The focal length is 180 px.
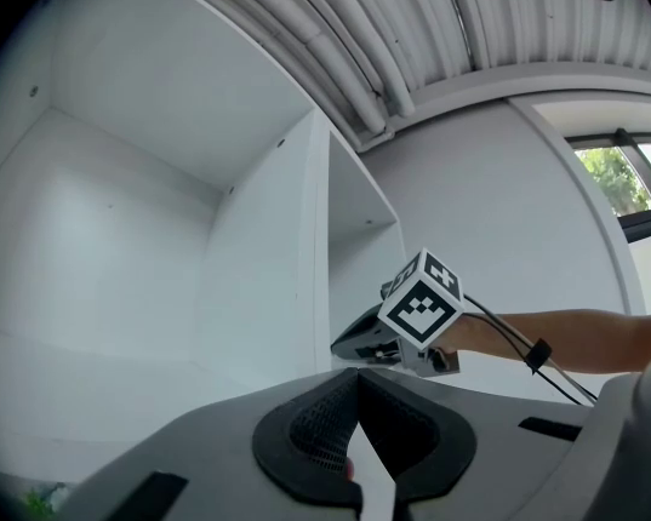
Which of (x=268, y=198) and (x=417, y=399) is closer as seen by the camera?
(x=417, y=399)

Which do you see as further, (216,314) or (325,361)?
(216,314)

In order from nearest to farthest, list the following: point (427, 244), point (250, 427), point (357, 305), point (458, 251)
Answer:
point (250, 427)
point (357, 305)
point (458, 251)
point (427, 244)

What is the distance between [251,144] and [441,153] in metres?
0.934

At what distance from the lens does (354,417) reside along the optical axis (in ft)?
0.283

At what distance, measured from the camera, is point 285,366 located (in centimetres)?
11.2

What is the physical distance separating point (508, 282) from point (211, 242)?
82.3 centimetres

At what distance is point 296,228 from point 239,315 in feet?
0.313

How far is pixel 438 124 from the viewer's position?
0.822 metres

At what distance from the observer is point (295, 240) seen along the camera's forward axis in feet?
0.441

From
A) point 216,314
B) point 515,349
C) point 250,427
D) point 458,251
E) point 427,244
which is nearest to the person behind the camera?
point 250,427

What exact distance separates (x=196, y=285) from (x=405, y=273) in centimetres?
29.6

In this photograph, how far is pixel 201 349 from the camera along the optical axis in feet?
0.654

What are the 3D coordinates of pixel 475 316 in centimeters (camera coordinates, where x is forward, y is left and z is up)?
(15.0, -15.8, -5.8)

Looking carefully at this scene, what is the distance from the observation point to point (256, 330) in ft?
0.456

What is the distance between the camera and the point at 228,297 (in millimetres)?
178

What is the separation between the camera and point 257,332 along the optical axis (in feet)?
0.443

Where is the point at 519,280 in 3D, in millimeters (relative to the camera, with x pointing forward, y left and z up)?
(419, -653, -53)

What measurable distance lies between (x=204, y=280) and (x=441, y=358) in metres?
0.343

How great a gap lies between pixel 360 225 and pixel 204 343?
14.65 inches

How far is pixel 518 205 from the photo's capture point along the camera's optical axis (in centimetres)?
47.5

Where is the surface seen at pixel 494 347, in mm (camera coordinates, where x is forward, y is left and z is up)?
(132, -176, -90)

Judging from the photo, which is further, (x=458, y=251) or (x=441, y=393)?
(x=458, y=251)
